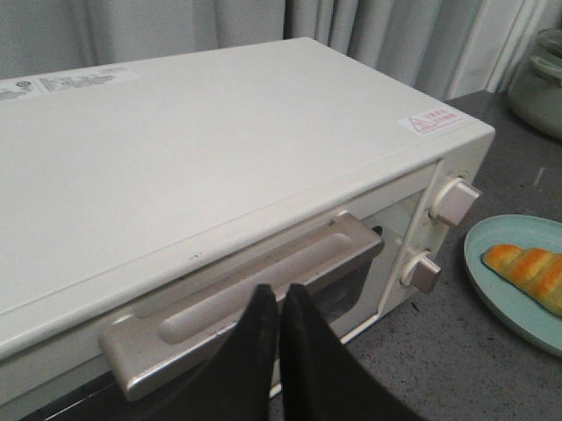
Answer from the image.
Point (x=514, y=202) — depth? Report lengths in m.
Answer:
about 0.588 metres
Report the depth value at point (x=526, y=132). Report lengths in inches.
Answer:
about 29.9 inches
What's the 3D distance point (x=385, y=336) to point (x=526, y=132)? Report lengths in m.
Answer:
about 0.545 metres
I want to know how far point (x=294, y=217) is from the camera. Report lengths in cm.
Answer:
about 20.0 centimetres
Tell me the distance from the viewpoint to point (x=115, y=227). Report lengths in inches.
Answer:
about 7.1 inches
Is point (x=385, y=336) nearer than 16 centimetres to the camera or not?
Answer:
no
